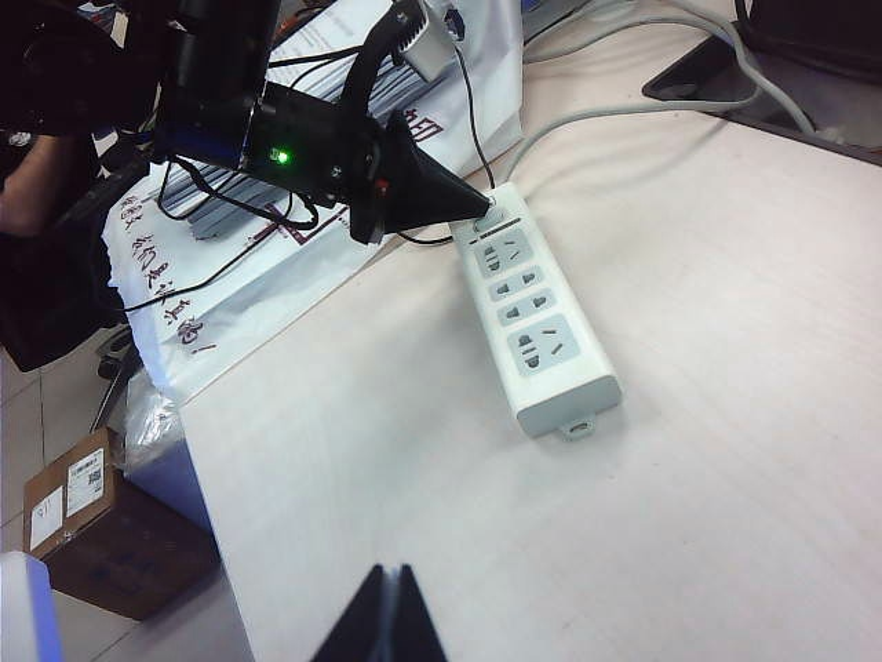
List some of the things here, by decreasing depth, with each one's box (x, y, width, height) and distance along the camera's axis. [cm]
1. clear plastic bag: [123, 368, 62, 105], 122.8 cm
2. brown cardboard box: [23, 429, 196, 190], 115.6 cm
3. white plastic bag: [103, 0, 419, 404], 52.5 cm
4. black tray: [642, 37, 240, 129], 50.6 cm
5. white power strip: [451, 183, 171, 254], 32.5 cm

